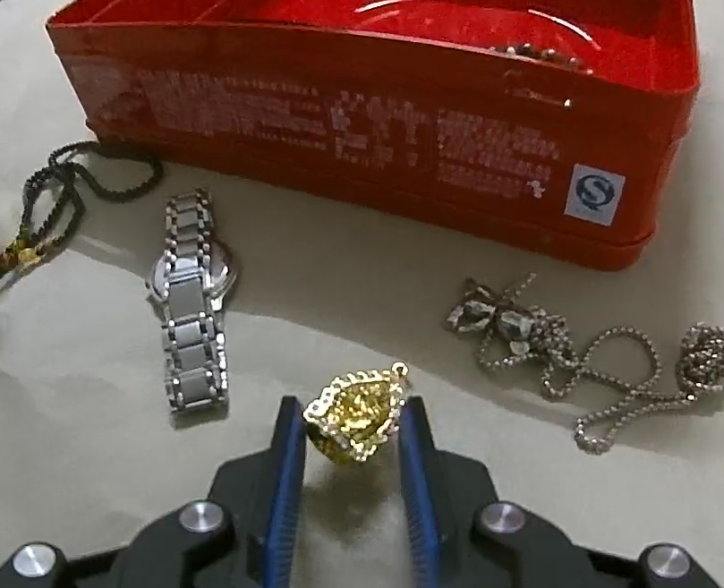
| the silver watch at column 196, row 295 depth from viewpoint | 16.4cm |
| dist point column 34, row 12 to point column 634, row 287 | 51.9cm |
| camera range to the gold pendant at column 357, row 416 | 12.7cm |
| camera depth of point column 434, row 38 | 26.1cm |
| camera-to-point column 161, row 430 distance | 14.5cm |
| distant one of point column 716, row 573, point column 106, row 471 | point column 106, row 471 |
